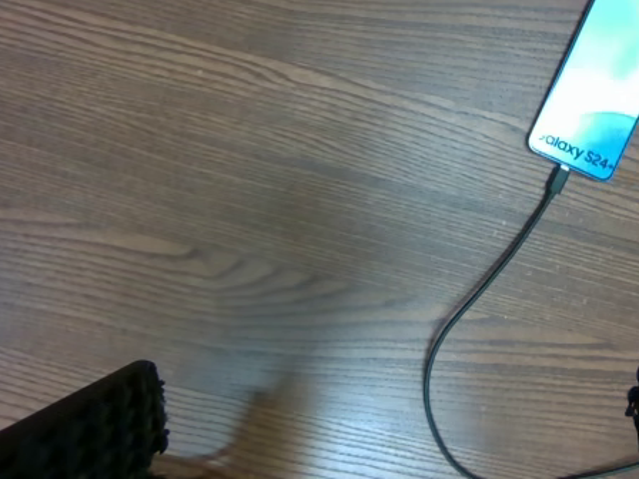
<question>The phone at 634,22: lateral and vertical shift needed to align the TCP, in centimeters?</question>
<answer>19.5 cm right, 5.6 cm up.</answer>
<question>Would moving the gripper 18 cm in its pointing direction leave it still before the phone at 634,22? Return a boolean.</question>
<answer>True</answer>
